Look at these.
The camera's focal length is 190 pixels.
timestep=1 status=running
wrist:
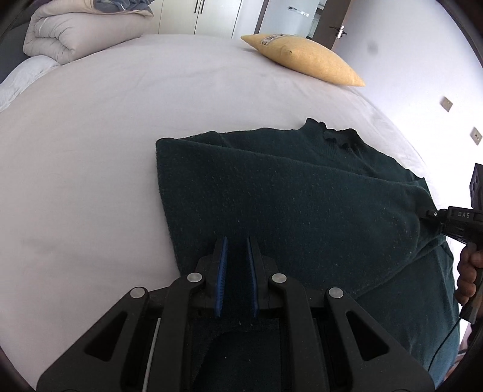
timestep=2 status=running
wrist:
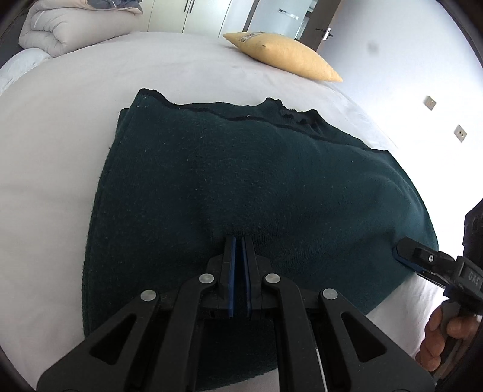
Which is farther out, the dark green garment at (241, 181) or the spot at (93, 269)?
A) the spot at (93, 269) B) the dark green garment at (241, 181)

B

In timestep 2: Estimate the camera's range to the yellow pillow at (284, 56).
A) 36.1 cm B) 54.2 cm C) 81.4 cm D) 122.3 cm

B

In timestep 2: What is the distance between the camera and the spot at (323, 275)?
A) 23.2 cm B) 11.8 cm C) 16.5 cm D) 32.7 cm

B

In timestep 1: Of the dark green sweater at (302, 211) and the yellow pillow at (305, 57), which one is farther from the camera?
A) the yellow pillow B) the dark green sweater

A

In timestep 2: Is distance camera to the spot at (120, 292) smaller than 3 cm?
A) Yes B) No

B

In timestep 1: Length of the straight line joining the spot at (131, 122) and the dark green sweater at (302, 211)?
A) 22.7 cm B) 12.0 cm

A

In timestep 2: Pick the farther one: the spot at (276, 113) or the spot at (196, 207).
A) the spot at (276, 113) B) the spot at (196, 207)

A

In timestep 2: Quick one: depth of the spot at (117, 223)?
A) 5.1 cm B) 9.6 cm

B

